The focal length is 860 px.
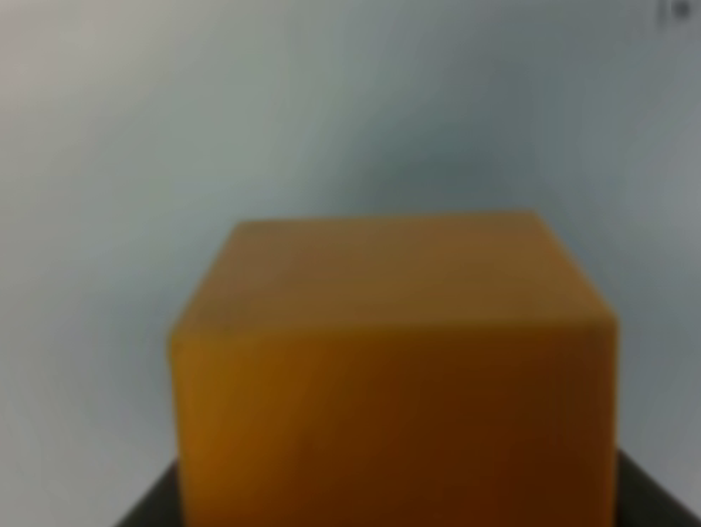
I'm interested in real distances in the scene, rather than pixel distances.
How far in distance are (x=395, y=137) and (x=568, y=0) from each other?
0.156 feet

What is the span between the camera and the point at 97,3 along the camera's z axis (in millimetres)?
172

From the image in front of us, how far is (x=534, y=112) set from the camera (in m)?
0.20

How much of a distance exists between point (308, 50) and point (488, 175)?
1.99 inches

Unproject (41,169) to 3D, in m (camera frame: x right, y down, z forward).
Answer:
(-0.064, -0.020, 0.182)

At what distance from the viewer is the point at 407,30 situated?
184mm

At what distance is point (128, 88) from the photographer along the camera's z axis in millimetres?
179

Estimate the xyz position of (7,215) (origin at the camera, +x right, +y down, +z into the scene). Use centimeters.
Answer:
(-7.2, -1.0, 18.4)

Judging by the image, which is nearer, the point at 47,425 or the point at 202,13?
the point at 202,13

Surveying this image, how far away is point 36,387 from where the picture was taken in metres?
0.20

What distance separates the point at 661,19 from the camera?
19.3 cm

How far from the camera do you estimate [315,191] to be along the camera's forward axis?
0.634 ft

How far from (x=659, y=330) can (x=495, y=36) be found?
0.09 meters

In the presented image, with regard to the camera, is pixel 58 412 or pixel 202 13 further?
pixel 58 412

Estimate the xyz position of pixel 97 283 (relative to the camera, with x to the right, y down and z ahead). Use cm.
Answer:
(-5.6, 0.4, 19.2)

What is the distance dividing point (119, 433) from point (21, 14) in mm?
96

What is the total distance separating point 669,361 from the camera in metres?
0.23

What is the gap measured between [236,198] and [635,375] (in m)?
0.11

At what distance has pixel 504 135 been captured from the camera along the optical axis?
196 millimetres
